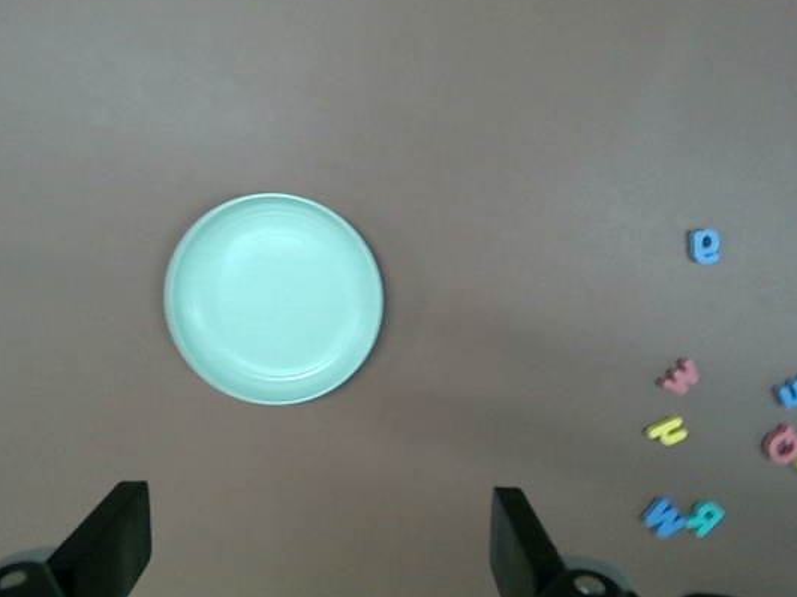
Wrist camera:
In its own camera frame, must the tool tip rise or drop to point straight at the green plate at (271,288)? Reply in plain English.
Up, in its own frame.

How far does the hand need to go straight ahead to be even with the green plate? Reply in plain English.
39.5 cm along the approach axis.

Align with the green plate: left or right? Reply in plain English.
My answer: left.

